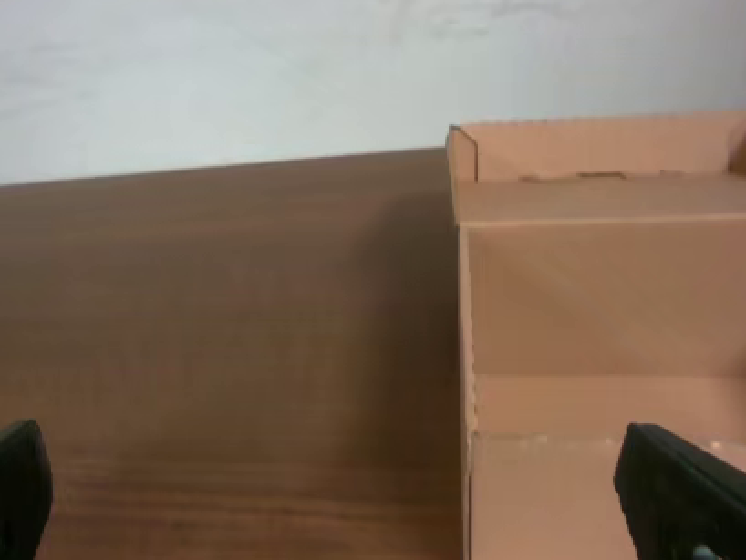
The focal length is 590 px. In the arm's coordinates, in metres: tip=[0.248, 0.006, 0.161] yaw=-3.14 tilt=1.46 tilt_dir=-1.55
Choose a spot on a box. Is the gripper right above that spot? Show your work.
Box: pixel (694, 250)
Spot straight below the gripper: below the picture
Gap right in the picture ≈ 0.159 m
Gap up in the picture ≈ 0.176 m
Picture right, in the arm's axes = (cos(yaw), sin(yaw)) = (cos(-3.14), sin(-3.14)) = (-1.000, -0.002)
Picture up, in the arm's axes = (-sin(yaw), cos(yaw)) = (0.002, -1.000)
Move = gap right · picture right + gap up · picture up = 0.159 · (-1.000, -0.002) + 0.176 · (0.002, -1.000) = (-0.159, -0.176) m
Target = tip + move = (0.248, 0.006) + (-0.159, -0.176) = (0.089, -0.170) m
Distance to move = √((-0.159)² + (-0.176)²) = 0.237 m
Lined up (within 0.02 m)? 0.237 ≥ 0.02, so no
